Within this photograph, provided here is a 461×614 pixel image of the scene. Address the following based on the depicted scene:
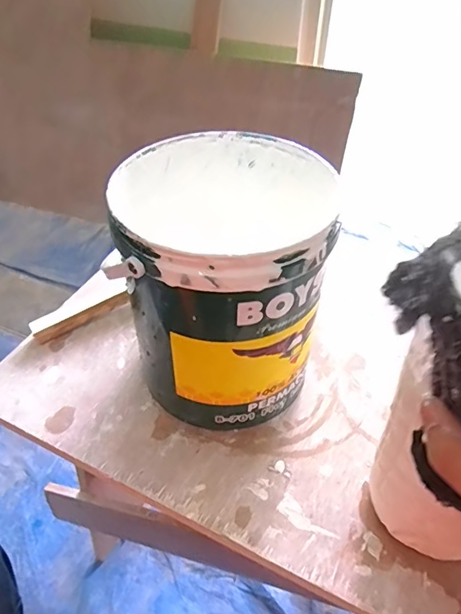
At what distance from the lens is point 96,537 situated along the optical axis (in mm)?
847

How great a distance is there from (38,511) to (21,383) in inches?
21.15

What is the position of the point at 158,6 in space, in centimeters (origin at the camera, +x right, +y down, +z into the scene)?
(-21.0, -87.6, 137.8)

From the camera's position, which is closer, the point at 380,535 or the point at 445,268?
the point at 445,268

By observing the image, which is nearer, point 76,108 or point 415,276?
point 415,276

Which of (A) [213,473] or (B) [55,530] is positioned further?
(B) [55,530]

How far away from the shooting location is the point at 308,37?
50.77 inches

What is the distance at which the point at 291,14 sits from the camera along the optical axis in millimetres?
1250

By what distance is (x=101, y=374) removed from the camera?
1.538 feet

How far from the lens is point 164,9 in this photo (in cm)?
138.4

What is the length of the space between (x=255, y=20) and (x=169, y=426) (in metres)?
1.24

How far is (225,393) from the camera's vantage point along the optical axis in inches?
15.22

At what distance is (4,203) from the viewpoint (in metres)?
1.60

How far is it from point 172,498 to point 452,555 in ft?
0.69

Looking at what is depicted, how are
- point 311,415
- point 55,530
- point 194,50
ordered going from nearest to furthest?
point 311,415, point 55,530, point 194,50

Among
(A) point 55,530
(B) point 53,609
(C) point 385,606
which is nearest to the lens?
(C) point 385,606

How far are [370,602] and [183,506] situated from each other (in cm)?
15.1

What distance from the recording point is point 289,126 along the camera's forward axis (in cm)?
122.7

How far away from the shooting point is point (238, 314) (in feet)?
1.06

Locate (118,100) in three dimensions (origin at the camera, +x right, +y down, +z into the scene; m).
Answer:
(-0.324, -0.595, 1.361)

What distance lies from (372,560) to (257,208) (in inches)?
11.92

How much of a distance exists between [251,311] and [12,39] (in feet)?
4.64

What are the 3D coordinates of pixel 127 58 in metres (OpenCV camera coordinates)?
(-0.283, -0.682, 1.296)
